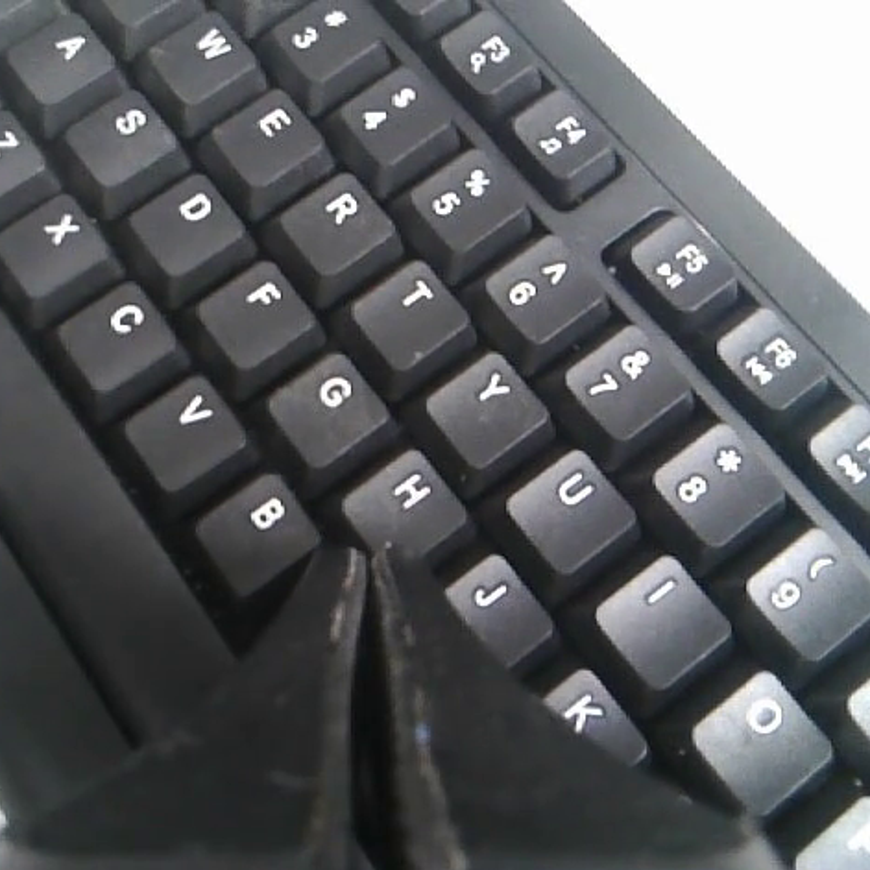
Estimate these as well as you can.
To line the tool tip up with the keys located at <320, 277>, do you move up or down in the image?
[A] down
[B] up
[B]
I need the approach-axis distance from the fingertips to the keys located at <320, 277>.
[A] 0.011 m
[B] 0.021 m
[C] 0.037 m
[D] 0.067 m
[C]
How far is the keys located at <320, 277> displaced sideways from the gripper fingers?
0.007 m to the left.
